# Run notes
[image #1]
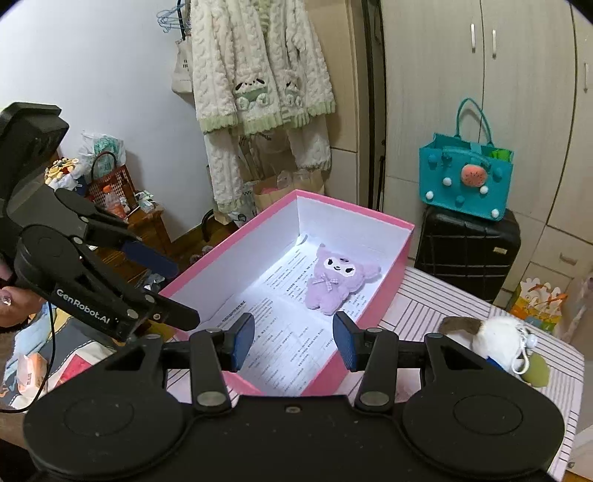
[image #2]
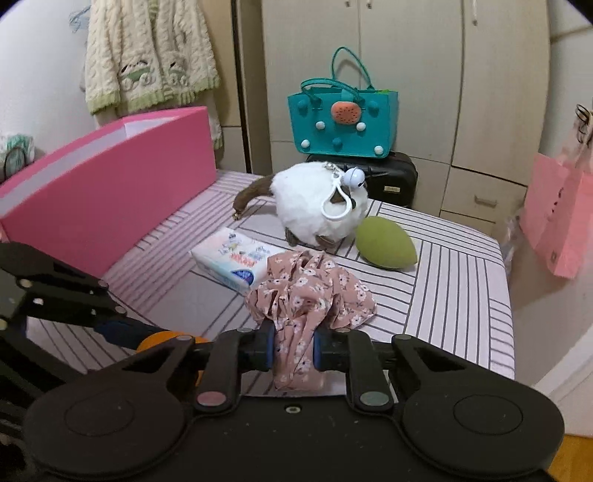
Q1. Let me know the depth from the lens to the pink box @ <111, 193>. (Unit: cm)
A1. approx. 22.1 centimeters

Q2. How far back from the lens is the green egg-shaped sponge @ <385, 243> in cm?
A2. approx. 21.8 centimeters

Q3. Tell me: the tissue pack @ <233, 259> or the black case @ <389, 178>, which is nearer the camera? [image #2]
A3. the tissue pack

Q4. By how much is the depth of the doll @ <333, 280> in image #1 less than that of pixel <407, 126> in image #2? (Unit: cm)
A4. 42.6 centimeters

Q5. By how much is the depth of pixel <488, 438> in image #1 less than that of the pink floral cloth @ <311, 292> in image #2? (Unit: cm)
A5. 9.0 centimeters

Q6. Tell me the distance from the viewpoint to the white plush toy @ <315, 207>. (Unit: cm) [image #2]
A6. approx. 22.1 centimeters

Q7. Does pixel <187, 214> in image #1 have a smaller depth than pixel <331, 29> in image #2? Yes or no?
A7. no

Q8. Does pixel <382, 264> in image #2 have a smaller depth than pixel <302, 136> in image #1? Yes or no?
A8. yes

